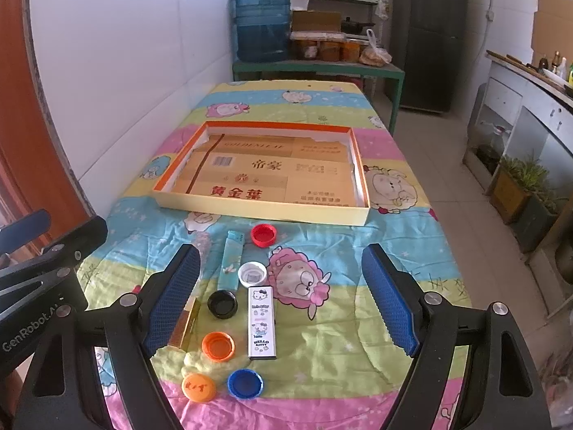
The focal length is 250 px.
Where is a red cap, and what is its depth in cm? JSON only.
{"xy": [263, 234], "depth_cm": 31.2}
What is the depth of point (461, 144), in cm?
156.4
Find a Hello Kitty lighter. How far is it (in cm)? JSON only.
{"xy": [261, 297], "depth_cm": 23.4}
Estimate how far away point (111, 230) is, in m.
0.306
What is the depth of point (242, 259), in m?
0.282
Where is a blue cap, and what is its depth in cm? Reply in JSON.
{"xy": [245, 384], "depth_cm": 16.7}
